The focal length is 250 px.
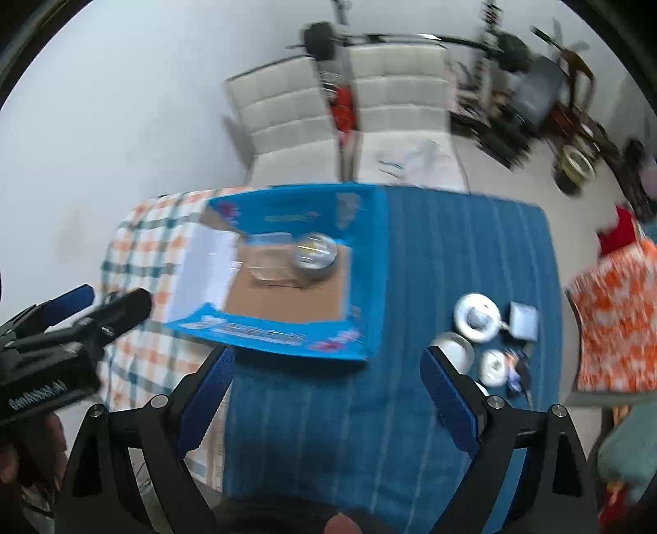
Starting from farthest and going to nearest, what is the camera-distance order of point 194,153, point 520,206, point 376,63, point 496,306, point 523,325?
point 194,153 > point 376,63 > point 520,206 > point 496,306 > point 523,325

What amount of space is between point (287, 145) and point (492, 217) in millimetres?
948

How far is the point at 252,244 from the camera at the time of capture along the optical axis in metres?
0.491

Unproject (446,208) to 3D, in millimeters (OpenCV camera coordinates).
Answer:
(226, -134, 429)

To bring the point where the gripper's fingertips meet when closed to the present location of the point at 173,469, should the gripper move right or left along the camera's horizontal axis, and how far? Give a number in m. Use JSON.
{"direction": "left", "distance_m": 0.042}

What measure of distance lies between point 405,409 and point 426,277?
213mm

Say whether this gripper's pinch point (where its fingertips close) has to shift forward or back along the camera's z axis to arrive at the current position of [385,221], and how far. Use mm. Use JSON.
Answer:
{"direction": "forward", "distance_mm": 206}

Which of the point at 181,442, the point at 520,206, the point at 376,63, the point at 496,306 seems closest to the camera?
the point at 181,442

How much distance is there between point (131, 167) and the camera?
1.991ft

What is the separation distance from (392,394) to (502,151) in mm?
1622

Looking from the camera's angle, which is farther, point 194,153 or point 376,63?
point 194,153

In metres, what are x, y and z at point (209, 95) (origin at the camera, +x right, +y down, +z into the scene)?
(-0.539, -0.842, 0.842)

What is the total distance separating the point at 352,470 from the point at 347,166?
3.348 feet

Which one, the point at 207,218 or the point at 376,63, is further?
the point at 376,63

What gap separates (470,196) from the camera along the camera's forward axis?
425 mm

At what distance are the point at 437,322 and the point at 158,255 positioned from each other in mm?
664

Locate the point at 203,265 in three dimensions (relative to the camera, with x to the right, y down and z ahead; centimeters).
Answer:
(-23.4, -2.6, 44.0)

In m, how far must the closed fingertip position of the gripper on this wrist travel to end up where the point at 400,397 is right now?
0.277

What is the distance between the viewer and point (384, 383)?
0.355 metres

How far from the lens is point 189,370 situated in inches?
17.19

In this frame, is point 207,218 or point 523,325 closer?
point 523,325

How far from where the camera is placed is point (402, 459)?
11.95 inches

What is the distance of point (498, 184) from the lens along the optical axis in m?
1.185

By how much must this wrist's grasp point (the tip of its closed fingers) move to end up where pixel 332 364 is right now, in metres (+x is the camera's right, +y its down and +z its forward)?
(0.008, 0.097, 0.254)

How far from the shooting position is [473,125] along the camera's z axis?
127.6cm

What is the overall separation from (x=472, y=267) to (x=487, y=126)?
60.33 inches

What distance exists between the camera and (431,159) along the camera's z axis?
2.729ft
